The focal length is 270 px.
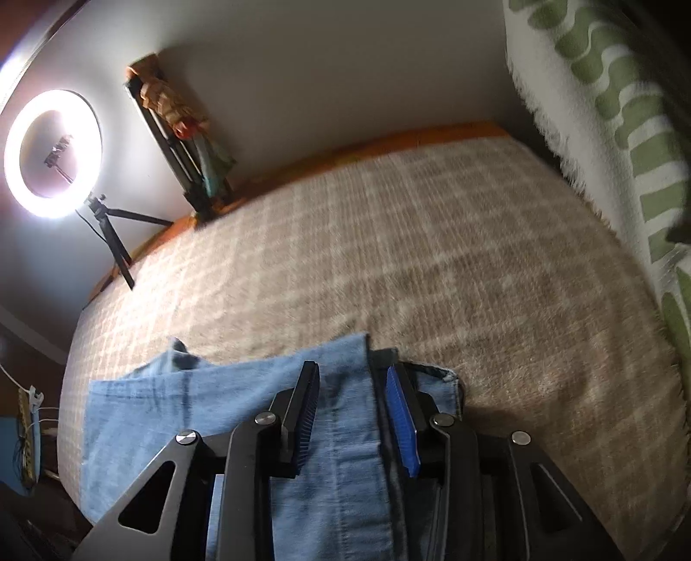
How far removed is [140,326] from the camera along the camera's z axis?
31.1cm

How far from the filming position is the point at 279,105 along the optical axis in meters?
0.316

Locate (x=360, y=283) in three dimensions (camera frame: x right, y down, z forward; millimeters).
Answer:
(12, -12, 229)

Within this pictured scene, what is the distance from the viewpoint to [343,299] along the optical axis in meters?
0.225

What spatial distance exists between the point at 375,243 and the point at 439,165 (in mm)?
147

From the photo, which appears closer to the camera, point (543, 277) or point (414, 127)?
point (543, 277)

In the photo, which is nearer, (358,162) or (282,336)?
(282,336)

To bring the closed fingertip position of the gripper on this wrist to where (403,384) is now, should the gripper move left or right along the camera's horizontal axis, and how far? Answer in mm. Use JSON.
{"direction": "right", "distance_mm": 21}

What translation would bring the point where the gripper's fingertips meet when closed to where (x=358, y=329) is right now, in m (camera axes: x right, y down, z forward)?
(0.008, -0.011, 0.076)

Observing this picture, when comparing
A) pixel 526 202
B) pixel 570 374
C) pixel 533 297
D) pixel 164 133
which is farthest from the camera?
pixel 164 133

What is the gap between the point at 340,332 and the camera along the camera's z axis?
209mm

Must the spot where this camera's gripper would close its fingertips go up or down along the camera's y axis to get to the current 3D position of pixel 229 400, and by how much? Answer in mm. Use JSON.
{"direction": "down", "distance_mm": 48}

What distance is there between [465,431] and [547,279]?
17.5cm

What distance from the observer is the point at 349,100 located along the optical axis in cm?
32.2

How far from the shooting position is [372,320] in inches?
8.10

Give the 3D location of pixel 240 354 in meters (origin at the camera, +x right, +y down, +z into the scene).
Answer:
(-0.097, 0.052, 0.226)

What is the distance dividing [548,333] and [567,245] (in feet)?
0.323

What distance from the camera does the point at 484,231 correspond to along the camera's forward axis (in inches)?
8.57

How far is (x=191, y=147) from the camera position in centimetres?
30.4

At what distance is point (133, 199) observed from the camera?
38.9 centimetres

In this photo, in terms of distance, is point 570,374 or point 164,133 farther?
point 164,133

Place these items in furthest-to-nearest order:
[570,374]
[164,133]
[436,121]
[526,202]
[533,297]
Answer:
[436,121] → [164,133] → [526,202] → [533,297] → [570,374]

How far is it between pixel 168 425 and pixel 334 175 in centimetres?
36.1

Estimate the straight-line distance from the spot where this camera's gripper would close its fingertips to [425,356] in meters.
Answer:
0.072

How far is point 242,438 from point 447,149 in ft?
1.223

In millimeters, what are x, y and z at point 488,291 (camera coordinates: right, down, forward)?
(110, -4, 187)

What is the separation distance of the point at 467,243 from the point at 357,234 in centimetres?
10.6
